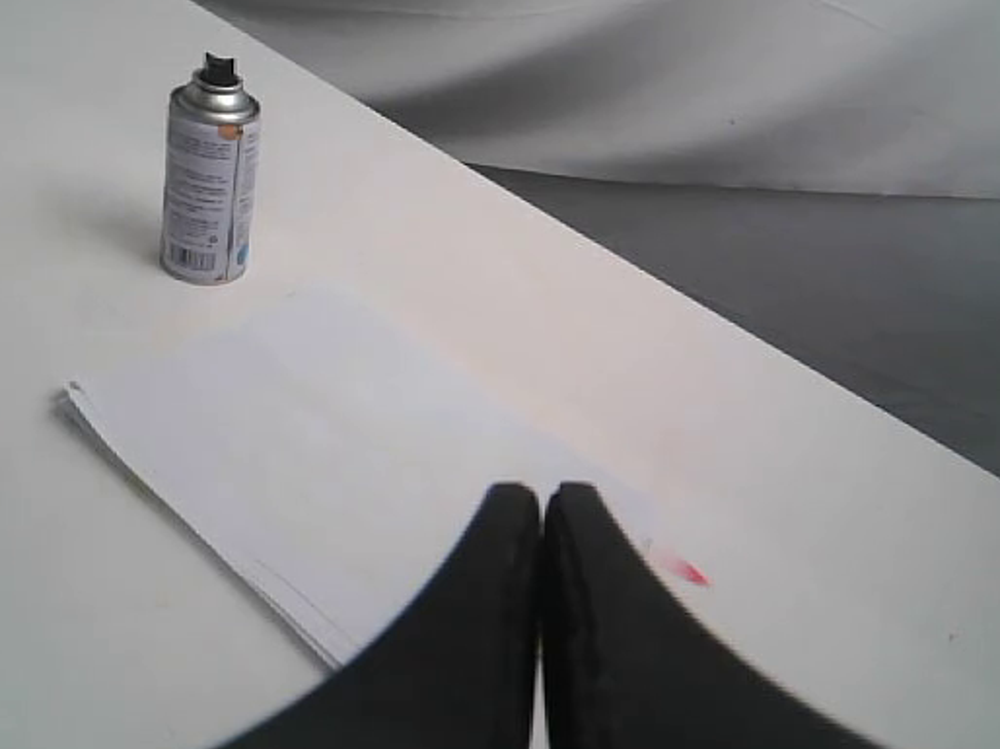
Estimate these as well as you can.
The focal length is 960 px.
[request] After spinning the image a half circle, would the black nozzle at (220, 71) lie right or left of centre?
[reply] right
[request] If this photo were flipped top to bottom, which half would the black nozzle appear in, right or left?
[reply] left
